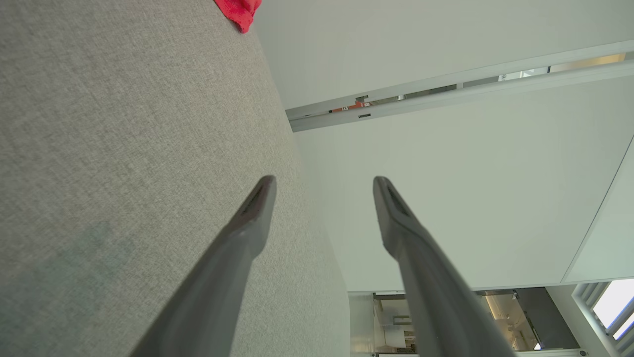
The depth at the surface at 200,315 is 54 mm.
Between the surface at 296,226 and the surface at 442,47, the one closer to the camera is the surface at 296,226.
Measured point to point, the surface at 87,268 and the surface at 334,286 are 494 mm apart.
Seen from the camera, the surface at 167,243 lies at a depth of 155 mm.
The actual distance between the surface at 200,315 and the surface at 188,222 is close to 135 mm.
Along the camera's viewing axis, the surface at 87,268 is 113 mm out.
